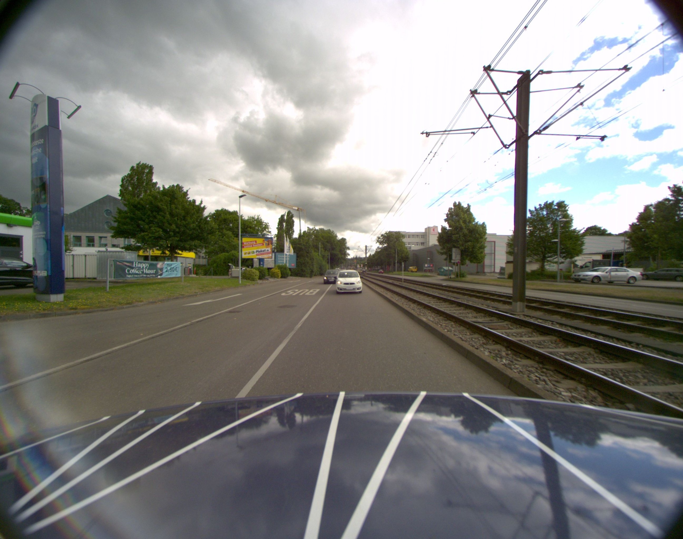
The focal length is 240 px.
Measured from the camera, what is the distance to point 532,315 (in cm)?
794

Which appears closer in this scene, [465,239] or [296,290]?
[296,290]

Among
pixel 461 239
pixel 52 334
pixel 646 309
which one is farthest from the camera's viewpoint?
pixel 461 239

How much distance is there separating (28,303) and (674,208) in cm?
3392

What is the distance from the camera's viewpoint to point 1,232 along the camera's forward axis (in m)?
15.0

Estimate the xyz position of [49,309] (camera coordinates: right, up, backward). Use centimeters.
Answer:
(-986, -127, -807)

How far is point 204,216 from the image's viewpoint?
21258mm

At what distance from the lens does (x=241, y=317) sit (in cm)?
898

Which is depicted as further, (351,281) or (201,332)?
(351,281)

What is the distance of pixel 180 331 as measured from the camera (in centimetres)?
690

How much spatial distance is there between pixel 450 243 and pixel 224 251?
40187 millimetres

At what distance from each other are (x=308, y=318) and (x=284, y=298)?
646 centimetres

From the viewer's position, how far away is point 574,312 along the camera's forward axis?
8.35 m

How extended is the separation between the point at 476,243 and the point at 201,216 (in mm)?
34116

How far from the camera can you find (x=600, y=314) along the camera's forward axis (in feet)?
26.5

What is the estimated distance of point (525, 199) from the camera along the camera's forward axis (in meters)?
7.42

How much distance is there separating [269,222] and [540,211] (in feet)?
201

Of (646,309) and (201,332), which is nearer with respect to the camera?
(201,332)

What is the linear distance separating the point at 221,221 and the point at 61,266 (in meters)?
60.5

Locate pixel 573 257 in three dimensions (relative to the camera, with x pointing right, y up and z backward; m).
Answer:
(24.70, 1.60, -25.71)

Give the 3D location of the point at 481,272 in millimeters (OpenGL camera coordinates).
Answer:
(33048, 40, -57234)

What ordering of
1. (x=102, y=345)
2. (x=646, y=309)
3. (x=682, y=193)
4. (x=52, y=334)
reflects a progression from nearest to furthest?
1. (x=102, y=345)
2. (x=52, y=334)
3. (x=646, y=309)
4. (x=682, y=193)

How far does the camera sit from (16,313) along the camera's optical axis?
7354 millimetres
